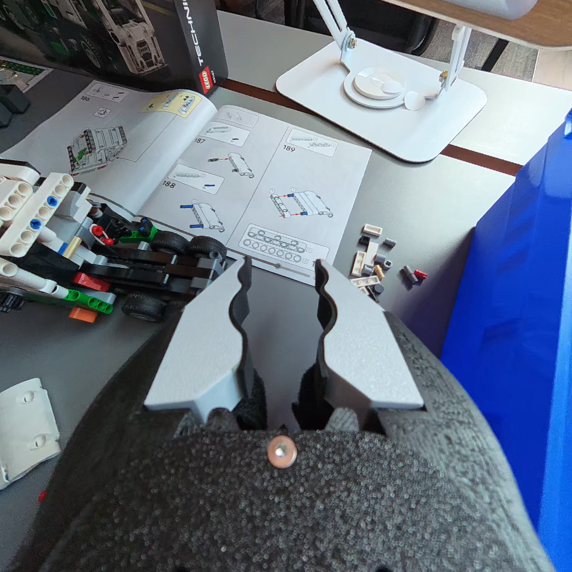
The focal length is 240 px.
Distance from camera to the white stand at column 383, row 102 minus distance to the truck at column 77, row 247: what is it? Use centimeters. The camera's distance to the white stand at column 383, row 102 is greater than its distance to the truck at column 77, row 247 by 12.5cm.
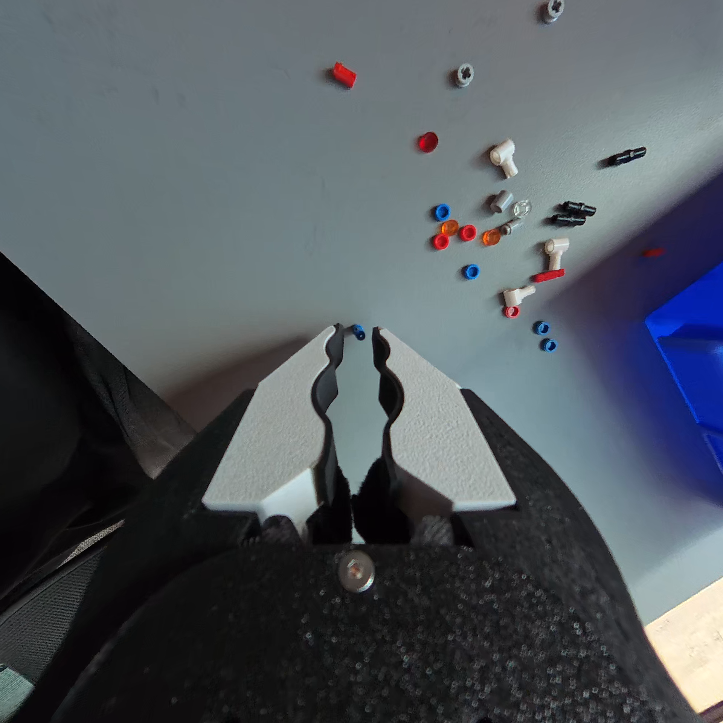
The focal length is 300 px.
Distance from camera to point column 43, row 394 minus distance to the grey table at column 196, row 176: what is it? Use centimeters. The camera's distance to point column 43, row 394 is greater than its distance to the grey table at column 196, row 176 by 7.6cm.
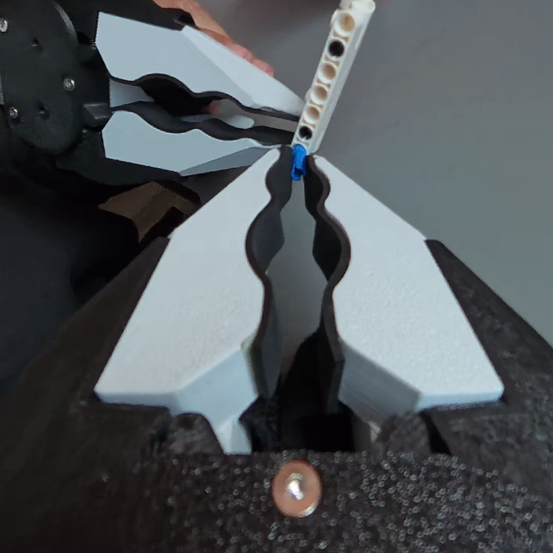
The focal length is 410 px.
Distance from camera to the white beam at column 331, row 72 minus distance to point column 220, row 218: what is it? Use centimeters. The camera's distance to the white beam at column 331, row 72 is greater than its distance to point column 220, row 218 by 2.0cm.
